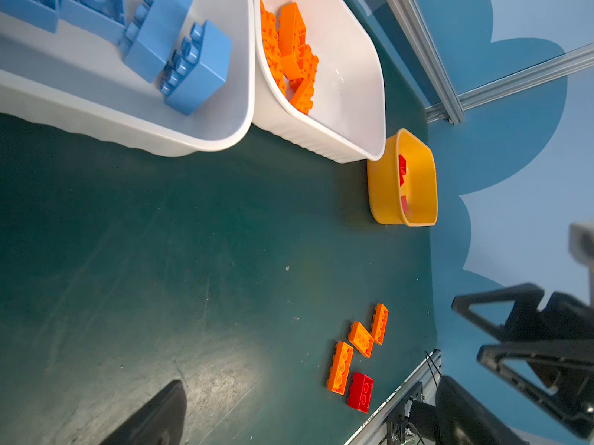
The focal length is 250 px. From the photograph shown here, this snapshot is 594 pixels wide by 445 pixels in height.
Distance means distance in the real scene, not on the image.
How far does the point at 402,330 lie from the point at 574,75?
723 millimetres

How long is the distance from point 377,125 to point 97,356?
1.291 feet

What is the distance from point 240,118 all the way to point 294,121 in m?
0.082

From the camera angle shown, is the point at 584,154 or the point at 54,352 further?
the point at 584,154

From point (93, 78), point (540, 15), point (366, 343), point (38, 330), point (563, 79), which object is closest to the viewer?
point (38, 330)

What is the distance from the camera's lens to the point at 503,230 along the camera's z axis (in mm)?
659

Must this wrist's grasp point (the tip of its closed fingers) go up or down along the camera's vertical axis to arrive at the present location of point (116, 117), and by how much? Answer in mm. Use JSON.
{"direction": "up", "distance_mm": 104}

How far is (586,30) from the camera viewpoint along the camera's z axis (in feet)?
1.785

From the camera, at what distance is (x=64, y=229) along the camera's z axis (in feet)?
0.545

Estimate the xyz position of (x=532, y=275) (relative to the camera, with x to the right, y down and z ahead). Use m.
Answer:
(0.621, 0.131, 0.612)

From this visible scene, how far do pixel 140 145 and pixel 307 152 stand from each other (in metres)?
0.201

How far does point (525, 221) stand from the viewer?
24.81 inches

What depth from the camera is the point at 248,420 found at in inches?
9.66

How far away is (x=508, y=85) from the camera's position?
0.666 m

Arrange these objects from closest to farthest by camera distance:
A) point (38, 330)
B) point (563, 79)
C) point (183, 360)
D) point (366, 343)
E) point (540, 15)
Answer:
point (38, 330)
point (183, 360)
point (366, 343)
point (540, 15)
point (563, 79)

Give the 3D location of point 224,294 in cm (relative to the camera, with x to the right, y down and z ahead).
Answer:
(-6.8, 6.4, 23.8)

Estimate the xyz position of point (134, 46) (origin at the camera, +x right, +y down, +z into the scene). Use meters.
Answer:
(-0.108, -0.110, 0.180)

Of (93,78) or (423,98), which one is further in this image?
(423,98)

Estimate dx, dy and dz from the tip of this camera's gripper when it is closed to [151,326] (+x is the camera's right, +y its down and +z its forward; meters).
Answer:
(-0.117, 0.019, 0.102)

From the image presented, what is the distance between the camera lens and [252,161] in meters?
0.274

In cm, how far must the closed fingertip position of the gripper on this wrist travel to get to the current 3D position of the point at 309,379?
25.9

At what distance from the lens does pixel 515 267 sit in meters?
0.635

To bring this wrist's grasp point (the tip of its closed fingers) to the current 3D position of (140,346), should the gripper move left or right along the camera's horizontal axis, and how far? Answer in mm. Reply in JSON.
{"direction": "left", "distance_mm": 121}

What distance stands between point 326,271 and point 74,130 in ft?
0.931

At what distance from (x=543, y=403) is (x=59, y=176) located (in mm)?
359

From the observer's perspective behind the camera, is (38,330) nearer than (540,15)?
Yes

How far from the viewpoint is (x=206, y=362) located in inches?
8.71
